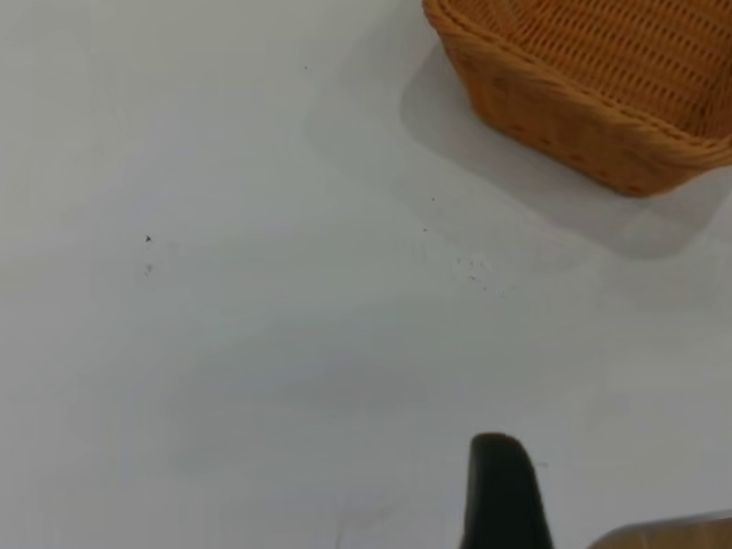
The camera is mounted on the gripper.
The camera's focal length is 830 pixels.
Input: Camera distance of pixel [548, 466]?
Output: approximately 43.3 centimeters
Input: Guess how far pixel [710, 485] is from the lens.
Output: approximately 42.7 centimeters
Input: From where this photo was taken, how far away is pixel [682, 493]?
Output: approximately 42.5 centimeters
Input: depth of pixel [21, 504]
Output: approximately 43.1 centimeters
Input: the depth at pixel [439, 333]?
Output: approximately 47.1 centimeters
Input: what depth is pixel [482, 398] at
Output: approximately 45.2 centimeters
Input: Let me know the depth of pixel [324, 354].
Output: approximately 46.7 centimeters
